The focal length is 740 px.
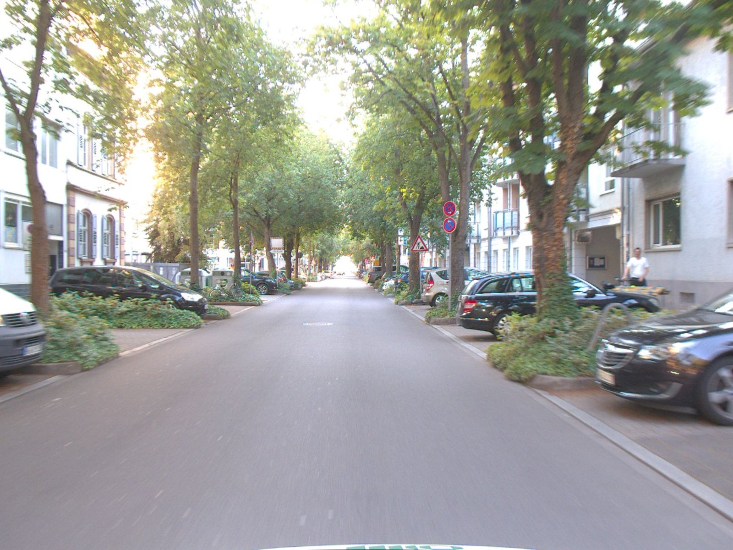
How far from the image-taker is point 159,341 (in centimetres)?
1660

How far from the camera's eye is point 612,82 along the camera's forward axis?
990 cm

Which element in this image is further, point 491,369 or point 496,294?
point 496,294

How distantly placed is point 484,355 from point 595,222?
1539cm

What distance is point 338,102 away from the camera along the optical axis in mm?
20561

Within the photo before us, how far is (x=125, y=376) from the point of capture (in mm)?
10958

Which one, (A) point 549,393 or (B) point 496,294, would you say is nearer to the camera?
(A) point 549,393

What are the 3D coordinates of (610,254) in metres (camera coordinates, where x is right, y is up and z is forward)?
(9.87, 0.81, 29.91)

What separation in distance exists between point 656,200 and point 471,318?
931cm

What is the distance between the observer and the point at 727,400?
7.20m

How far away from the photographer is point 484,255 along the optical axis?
49.4 metres

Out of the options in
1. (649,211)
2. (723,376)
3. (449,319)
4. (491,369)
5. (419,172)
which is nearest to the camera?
(723,376)

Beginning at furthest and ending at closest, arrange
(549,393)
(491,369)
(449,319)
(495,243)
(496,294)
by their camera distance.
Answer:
(495,243) > (449,319) > (496,294) > (491,369) > (549,393)

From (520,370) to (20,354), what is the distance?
21.8 ft

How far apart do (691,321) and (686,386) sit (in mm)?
790

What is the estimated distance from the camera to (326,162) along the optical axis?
51.8 meters

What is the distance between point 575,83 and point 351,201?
3591 centimetres

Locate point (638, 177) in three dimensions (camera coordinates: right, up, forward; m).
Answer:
(8.42, 2.87, 22.87)

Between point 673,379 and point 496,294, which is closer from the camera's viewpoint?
point 673,379

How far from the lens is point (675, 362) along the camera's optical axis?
7162 millimetres

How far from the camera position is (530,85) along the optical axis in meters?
11.1

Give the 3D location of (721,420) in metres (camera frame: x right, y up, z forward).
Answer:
(3.44, -1.35, 7.19)

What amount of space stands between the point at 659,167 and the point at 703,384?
14.8m
